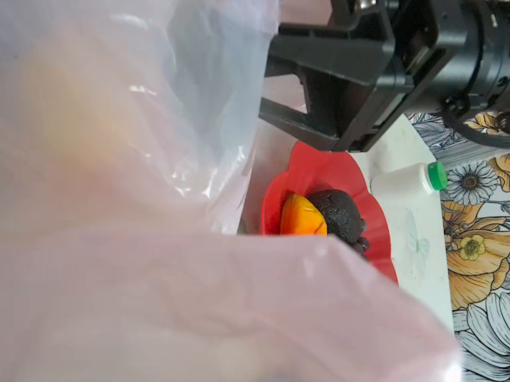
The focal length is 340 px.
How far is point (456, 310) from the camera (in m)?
0.802
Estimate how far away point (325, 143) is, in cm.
19.0
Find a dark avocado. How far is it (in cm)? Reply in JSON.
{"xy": [333, 203], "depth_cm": 39.5}
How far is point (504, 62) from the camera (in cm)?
17.0
